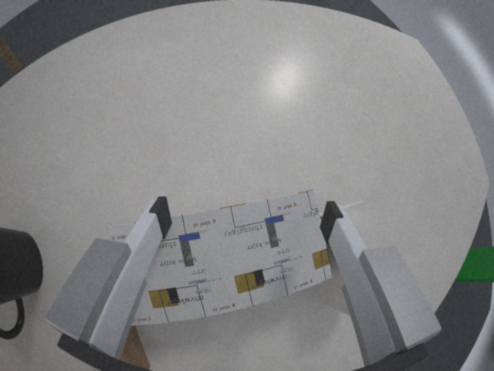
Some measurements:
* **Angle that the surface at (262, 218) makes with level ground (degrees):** 0 degrees
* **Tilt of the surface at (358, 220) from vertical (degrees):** 90 degrees
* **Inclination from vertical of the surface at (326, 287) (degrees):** 0 degrees
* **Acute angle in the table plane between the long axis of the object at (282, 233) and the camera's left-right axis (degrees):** 12 degrees
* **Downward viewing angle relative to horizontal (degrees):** 72 degrees
